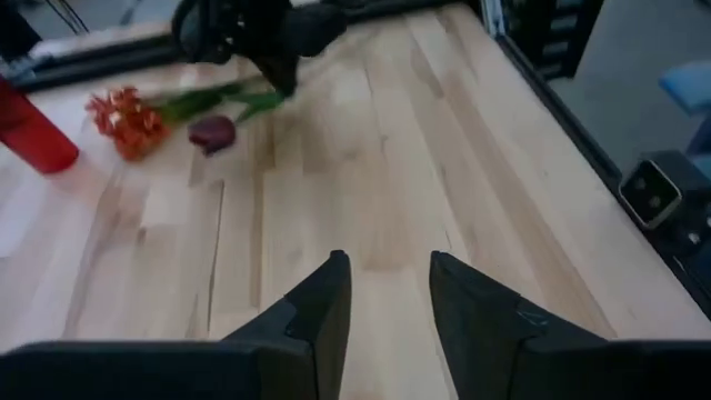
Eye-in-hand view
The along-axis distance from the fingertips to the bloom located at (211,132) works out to 32 cm.
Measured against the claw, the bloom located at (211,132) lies left.
